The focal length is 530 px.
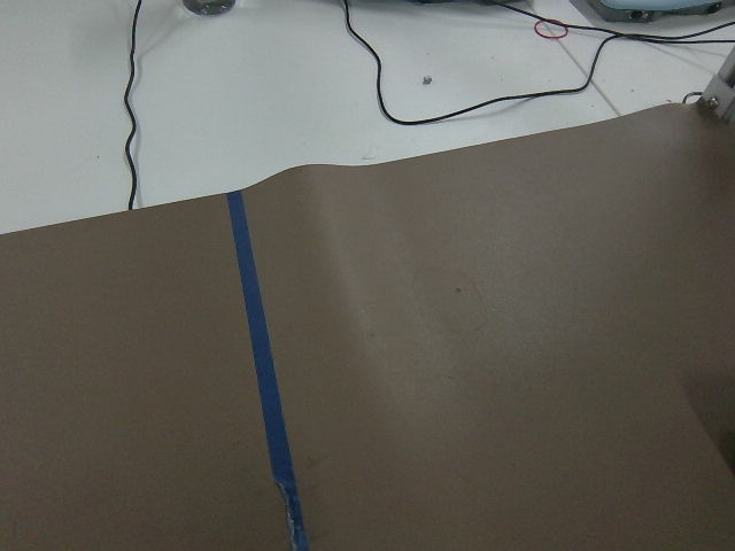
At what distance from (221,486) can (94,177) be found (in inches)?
14.81

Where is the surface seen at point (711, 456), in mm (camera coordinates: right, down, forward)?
(172, 89, 267)

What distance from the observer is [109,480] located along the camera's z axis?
259 mm

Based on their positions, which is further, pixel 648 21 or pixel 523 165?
pixel 648 21

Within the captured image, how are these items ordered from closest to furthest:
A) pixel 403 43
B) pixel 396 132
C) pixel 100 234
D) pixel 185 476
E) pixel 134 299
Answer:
pixel 185 476, pixel 134 299, pixel 100 234, pixel 396 132, pixel 403 43

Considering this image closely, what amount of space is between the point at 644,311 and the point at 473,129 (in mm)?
307

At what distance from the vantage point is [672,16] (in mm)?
687

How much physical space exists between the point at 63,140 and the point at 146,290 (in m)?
0.320

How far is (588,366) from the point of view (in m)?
0.295

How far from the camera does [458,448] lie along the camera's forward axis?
26.9cm

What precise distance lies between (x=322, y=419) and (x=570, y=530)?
129 mm

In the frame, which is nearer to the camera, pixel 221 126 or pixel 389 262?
pixel 389 262

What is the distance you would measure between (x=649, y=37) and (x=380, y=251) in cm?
54.8

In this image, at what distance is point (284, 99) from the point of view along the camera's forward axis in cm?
58.5

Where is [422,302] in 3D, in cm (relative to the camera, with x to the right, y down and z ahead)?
(3.2, 1.4, 31.8)

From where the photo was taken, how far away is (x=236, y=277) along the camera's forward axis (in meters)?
0.327

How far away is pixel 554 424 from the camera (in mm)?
276

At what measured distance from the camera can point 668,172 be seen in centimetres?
38.0

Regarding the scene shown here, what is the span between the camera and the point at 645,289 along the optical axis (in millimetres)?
324

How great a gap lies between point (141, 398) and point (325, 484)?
0.356 ft

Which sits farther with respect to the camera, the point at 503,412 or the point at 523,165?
the point at 523,165

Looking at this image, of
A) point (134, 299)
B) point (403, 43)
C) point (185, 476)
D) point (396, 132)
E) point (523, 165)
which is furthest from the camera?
point (403, 43)

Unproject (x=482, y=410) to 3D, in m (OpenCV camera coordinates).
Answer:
(0.060, 0.069, 0.280)
